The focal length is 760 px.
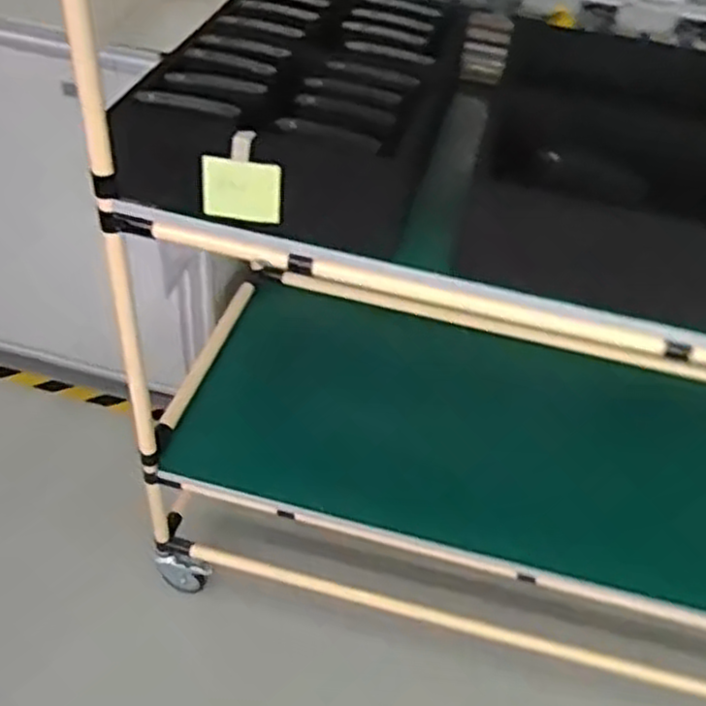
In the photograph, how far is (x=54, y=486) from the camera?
2514 millimetres

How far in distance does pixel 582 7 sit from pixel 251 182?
5.538 ft

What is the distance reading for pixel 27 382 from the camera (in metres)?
2.231

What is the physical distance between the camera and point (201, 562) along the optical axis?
5.212 feet

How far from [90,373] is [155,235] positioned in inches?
48.53

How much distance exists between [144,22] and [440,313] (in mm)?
898

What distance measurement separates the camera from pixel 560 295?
89.2 centimetres

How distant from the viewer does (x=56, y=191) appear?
2129 millimetres

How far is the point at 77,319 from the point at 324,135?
179.1cm

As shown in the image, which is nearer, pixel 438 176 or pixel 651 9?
pixel 438 176

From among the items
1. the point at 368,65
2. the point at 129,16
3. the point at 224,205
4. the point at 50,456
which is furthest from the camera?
the point at 50,456

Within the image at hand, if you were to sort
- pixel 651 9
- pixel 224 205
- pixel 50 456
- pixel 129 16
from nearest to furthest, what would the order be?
1. pixel 224 205
2. pixel 129 16
3. pixel 651 9
4. pixel 50 456

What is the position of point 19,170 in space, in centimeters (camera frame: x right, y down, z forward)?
(-88.2, -48.1, 205.4)

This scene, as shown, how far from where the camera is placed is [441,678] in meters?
2.122

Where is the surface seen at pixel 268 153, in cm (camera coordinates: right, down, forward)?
(-10.0, -23.3, 91.3)

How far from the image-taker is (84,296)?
7.991 feet

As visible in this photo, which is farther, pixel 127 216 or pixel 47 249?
pixel 47 249

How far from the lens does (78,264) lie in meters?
2.344

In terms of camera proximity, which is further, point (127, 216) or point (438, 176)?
point (438, 176)

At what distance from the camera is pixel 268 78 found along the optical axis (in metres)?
1.032

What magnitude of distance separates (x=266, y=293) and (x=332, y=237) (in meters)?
0.833

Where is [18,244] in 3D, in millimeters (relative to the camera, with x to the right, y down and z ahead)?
(-976, -313, 2250)

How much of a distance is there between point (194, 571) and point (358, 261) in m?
0.909
